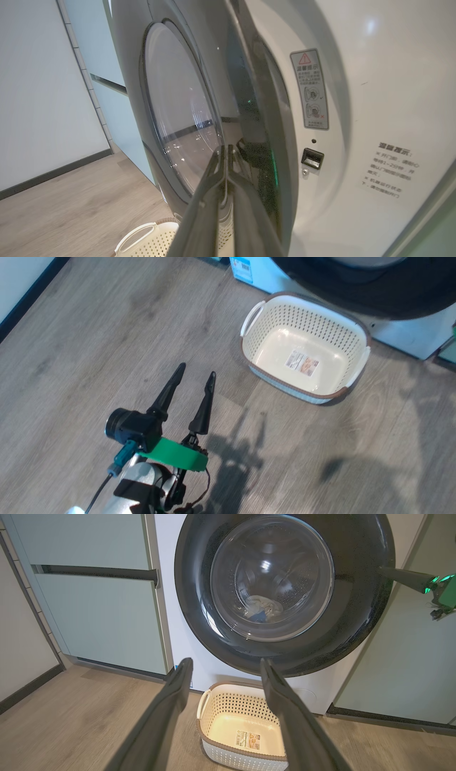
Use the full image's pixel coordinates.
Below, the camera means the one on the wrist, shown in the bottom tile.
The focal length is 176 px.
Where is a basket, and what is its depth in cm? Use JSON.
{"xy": [235, 702], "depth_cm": 63.1}
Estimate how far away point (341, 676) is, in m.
0.540
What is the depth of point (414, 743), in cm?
57.7
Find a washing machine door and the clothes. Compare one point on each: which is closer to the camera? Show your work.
Washing machine door: at (356, 621), depth ≈ 39.3 cm
Clothes: at (265, 608), depth ≈ 49.8 cm
Compare the depths: 39.3 < 49.8
Closer: washing machine door
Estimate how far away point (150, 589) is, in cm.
52.7
